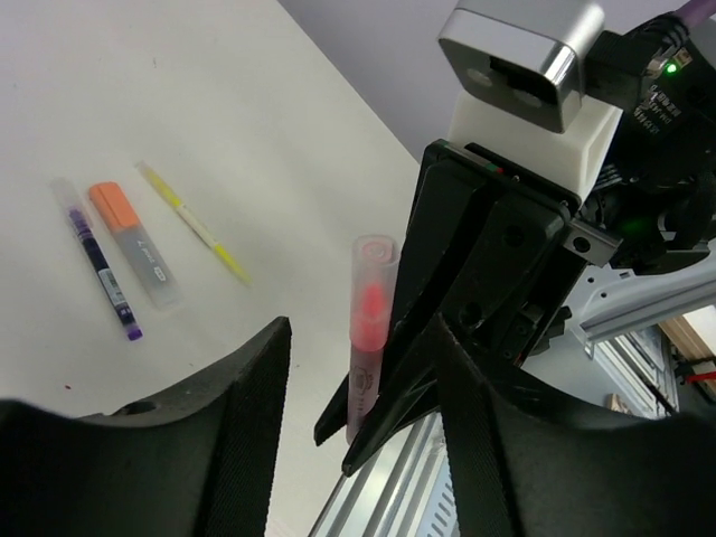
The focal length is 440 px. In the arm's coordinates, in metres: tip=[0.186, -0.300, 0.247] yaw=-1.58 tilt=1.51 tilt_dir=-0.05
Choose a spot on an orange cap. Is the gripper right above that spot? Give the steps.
Orange cap: pixel (115, 209)
Going straight down, the gripper lands at: (359, 325)
Gap right in the picture ~ -0.088 m
Gap up in the picture ~ 0.170 m
Picture right, in the arm's axes = (cos(yaw), sin(yaw)) = (cos(-1.58), sin(-1.58)) = (-0.009, -1.000)
Picture up, in the arm's axes = (-sin(yaw), cos(yaw)) = (1.000, -0.009)
Move = gap right * picture right + gap up * picture up = -0.088 * (-0.009, -1.000) + 0.170 * (1.000, -0.009) = (0.171, 0.086) m
Goal = tip + move = (0.186, -0.300) + (0.171, 0.086) = (0.357, -0.214) m
Length of the move = sqrt(0.171**2 + 0.086**2) = 0.191 m
Lined up (within 0.02 m)? 0.191 >= 0.02, so no
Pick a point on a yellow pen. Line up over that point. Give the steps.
Yellow pen: pixel (145, 170)
Going straight down, the gripper lands at: (359, 325)
Gap right in the picture ~ -0.078 m
Gap up in the picture ~ 0.231 m
Picture right, in the arm's axes = (cos(yaw), sin(yaw)) = (cos(-1.58), sin(-1.58)) = (-0.009, -1.000)
Picture up, in the arm's axes = (-sin(yaw), cos(yaw)) = (1.000, -0.009)
Move = gap right * picture right + gap up * picture up = -0.078 * (-0.009, -1.000) + 0.231 * (1.000, -0.009) = (0.232, 0.076) m
Goal = tip + move = (0.186, -0.300) + (0.232, 0.076) = (0.418, -0.224) m
Length of the move = sqrt(0.232**2 + 0.076**2) = 0.244 m
Lined up to begin with (within 0.02 m)? 0.244 >= 0.02, so no
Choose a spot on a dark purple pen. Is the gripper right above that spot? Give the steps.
Dark purple pen: pixel (63, 189)
Going straight down, the gripper lands at: (359, 325)
Gap right in the picture ~ -0.127 m
Gap up in the picture ~ 0.180 m
Picture right, in the arm's axes = (cos(yaw), sin(yaw)) = (cos(-1.58), sin(-1.58)) = (-0.009, -1.000)
Picture up, in the arm's axes = (-sin(yaw), cos(yaw)) = (1.000, -0.009)
Move = gap right * picture right + gap up * picture up = -0.127 * (-0.009, -1.000) + 0.180 * (1.000, -0.009) = (0.181, 0.125) m
Goal = tip + move = (0.186, -0.300) + (0.181, 0.125) = (0.367, -0.175) m
Length of the move = sqrt(0.181**2 + 0.125**2) = 0.220 m
Lined up (within 0.02 m)? 0.220 >= 0.02, so no
